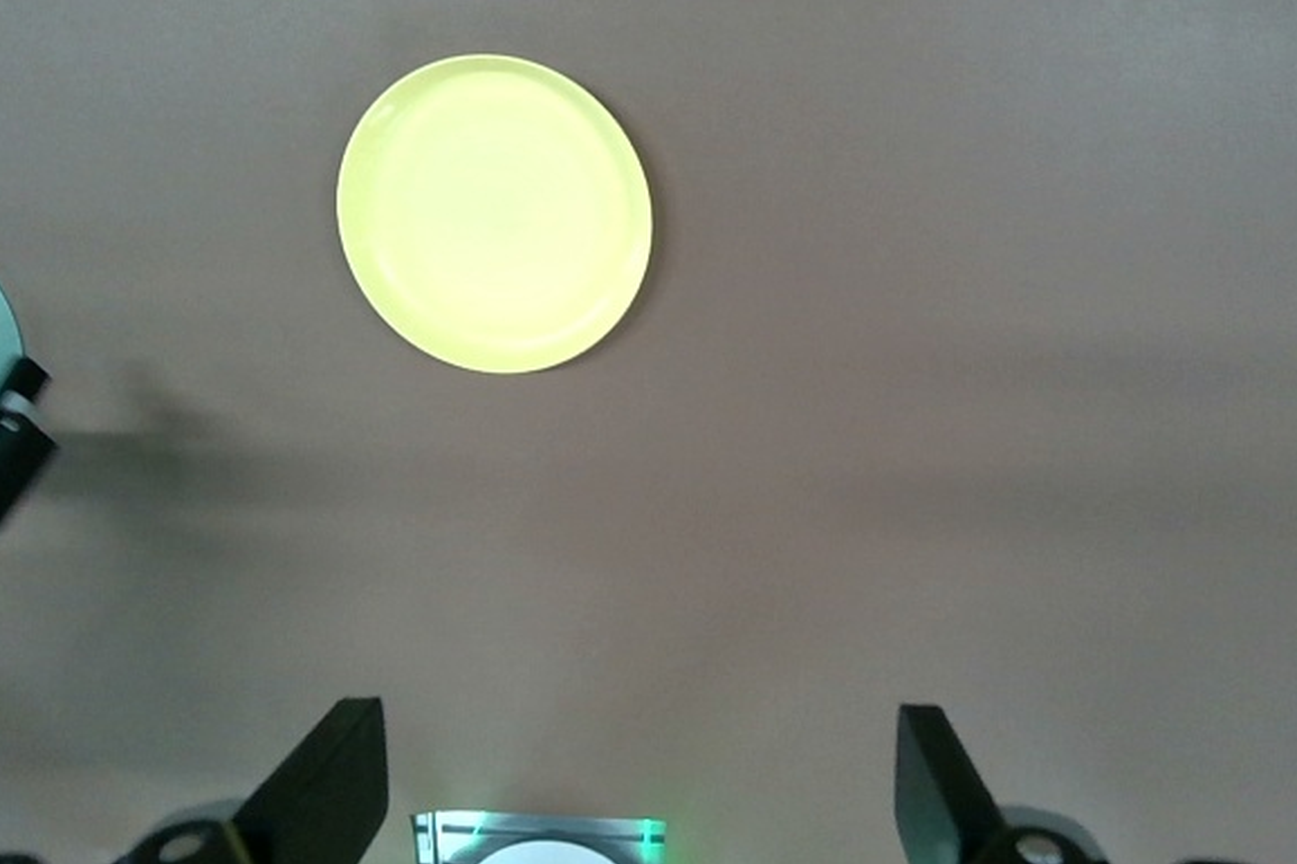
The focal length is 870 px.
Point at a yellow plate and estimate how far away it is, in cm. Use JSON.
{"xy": [497, 209], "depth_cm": 52.5}
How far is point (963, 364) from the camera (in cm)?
55.9
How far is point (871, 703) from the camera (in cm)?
64.4
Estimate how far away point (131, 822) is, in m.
0.68
